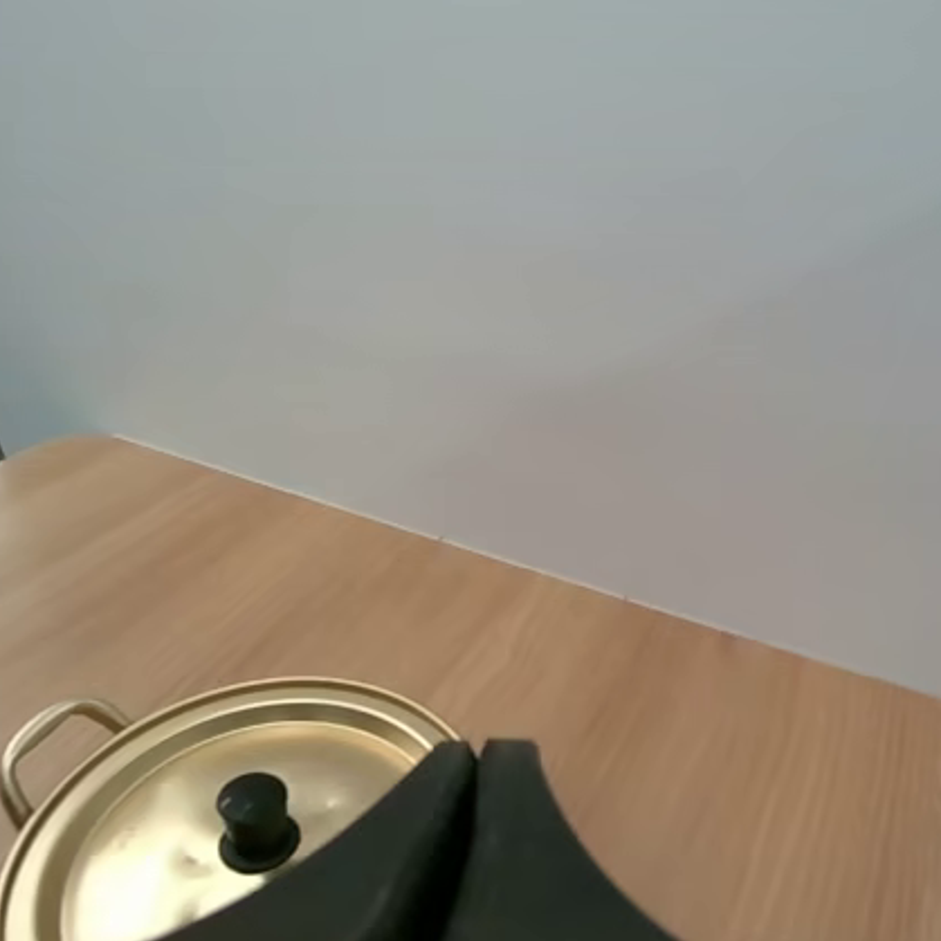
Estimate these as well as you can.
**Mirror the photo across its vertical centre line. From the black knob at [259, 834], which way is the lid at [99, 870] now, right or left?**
right

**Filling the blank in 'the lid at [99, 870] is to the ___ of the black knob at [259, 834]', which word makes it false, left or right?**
right

